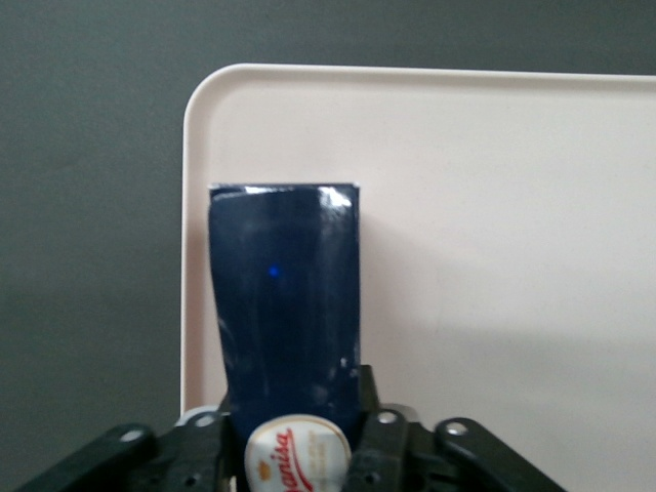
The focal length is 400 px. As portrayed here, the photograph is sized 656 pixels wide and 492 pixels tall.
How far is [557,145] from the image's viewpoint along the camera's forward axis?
0.219 metres

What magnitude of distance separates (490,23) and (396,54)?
55 millimetres

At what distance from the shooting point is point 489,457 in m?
0.095

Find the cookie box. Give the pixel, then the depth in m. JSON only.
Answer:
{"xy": [285, 297], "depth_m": 0.114}

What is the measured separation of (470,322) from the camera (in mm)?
221

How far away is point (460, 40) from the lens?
0.217m

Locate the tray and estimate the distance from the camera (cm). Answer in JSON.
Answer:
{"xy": [492, 205], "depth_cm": 22.0}

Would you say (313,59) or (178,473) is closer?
(178,473)

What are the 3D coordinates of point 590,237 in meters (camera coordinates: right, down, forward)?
(0.145, -0.008, 0.220)

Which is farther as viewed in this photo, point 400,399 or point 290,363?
point 400,399

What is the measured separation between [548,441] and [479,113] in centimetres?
18.8

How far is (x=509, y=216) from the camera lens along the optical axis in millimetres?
220

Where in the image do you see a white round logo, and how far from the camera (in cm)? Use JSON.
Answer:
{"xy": [292, 459], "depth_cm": 11.4}

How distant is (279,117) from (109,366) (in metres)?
0.170

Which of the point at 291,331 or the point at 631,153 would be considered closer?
the point at 291,331

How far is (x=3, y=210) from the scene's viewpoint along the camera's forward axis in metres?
0.221

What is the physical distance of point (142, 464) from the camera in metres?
0.104

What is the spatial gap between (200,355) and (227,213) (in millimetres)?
133

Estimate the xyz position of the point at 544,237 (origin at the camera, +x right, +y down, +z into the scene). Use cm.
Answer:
(11.9, -0.8, 22.1)

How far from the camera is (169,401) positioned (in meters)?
0.225
